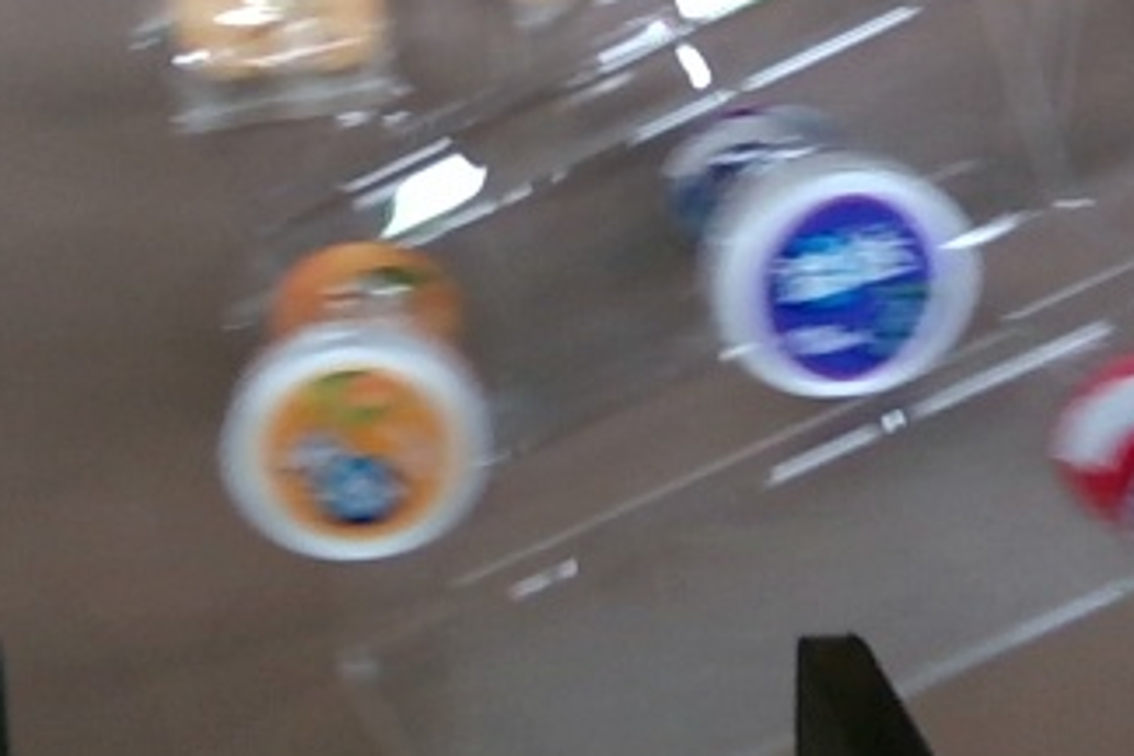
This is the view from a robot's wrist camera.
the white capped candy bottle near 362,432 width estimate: 5.7 centimeters
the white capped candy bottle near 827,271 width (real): 5.9 centimeters
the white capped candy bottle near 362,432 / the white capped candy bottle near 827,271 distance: 11.1 centimeters
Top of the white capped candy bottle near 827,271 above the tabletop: 17.2 centimeters
